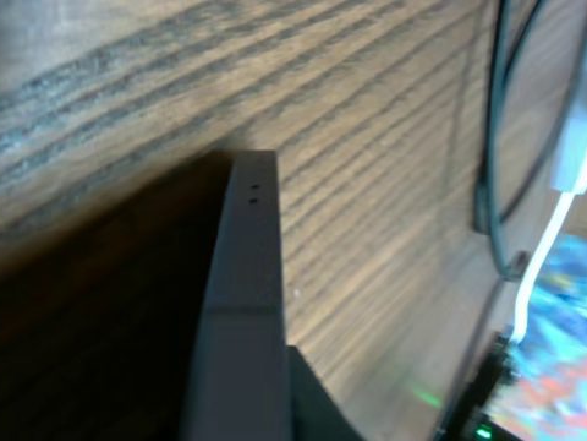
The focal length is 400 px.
[INFO] estimated depth of the spot at [334, 305]: 13 centimetres
[INFO] farther from lens, the spot at [530, 376] or the spot at [219, 327]: the spot at [530, 376]
[INFO] the spot at [135, 347] distance to camera: 7 centimetres
